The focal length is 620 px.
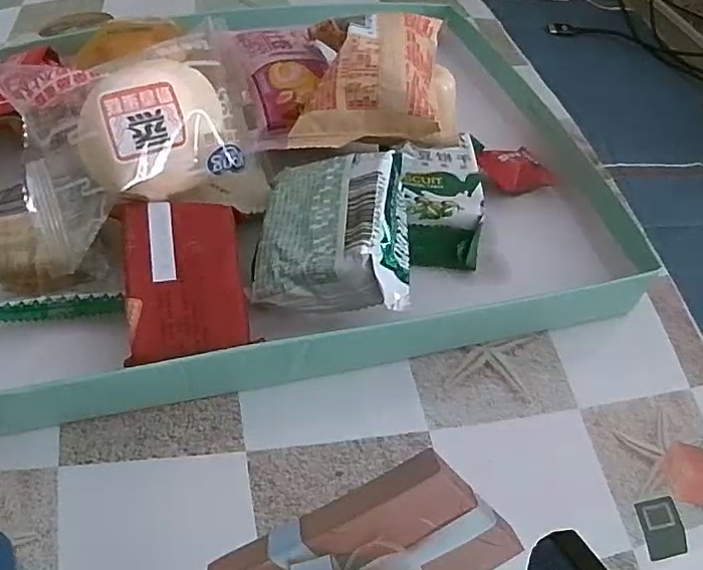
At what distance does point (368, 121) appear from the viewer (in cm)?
24.1

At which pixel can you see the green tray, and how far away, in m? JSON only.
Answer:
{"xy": [306, 361], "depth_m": 0.213}

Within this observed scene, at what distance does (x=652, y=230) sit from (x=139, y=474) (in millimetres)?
283

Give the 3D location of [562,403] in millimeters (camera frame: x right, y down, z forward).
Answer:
(86, 46, 236)

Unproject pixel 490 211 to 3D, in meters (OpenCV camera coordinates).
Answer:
(0.067, -0.036, 0.292)

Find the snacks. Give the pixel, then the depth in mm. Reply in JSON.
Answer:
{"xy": [256, 206], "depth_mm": 259}

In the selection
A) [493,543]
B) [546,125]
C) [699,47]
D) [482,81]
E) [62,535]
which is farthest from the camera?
[699,47]

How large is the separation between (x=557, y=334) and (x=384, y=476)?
10.4 centimetres

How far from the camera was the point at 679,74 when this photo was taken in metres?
0.452

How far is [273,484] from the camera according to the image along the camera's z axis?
198mm

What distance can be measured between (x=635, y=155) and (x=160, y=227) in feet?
0.955

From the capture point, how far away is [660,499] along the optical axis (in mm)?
212

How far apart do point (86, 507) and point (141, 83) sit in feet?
0.494

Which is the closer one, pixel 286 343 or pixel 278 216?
pixel 286 343

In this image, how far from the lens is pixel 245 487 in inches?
7.72

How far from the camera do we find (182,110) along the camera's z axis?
0.213 m

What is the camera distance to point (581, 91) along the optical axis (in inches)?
15.40

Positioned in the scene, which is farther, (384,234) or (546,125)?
(546,125)

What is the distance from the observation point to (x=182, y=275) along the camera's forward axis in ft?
0.682
